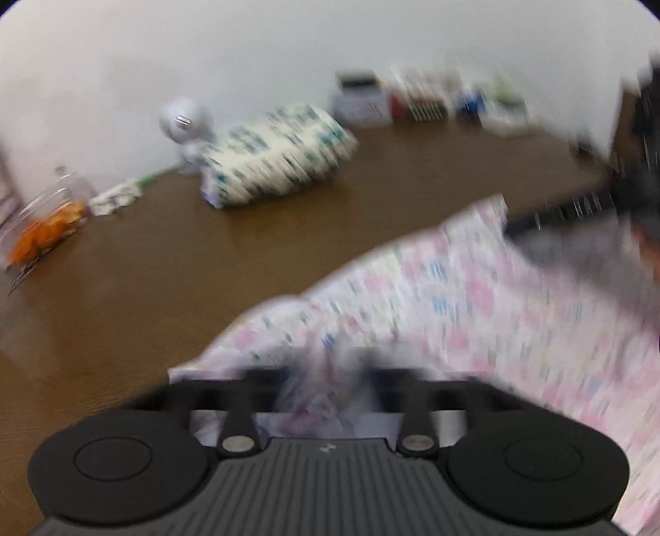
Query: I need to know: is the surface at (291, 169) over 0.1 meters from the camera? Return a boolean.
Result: true
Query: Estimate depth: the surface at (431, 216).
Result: 32.0 centimeters
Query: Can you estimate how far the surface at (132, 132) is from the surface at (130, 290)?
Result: 40.0 centimeters
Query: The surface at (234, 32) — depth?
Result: 41.8 centimeters
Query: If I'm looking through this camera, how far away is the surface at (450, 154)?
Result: 45.1 centimeters
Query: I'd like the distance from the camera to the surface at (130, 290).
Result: 29.4 centimeters
